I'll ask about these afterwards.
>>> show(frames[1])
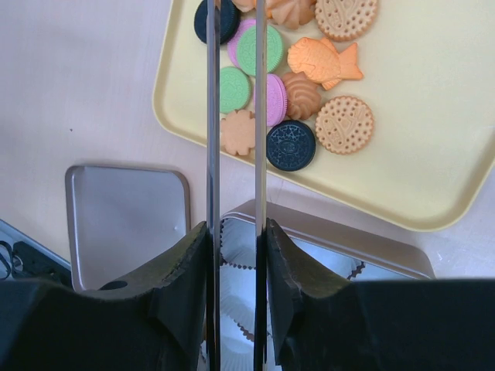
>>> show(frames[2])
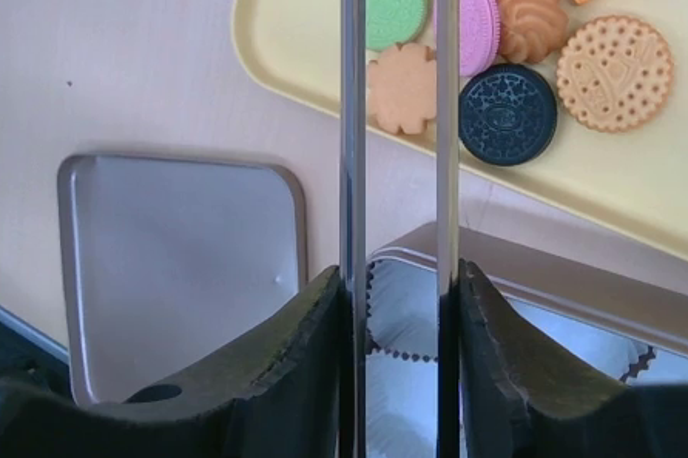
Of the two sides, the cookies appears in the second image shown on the right.
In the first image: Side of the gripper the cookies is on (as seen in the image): right
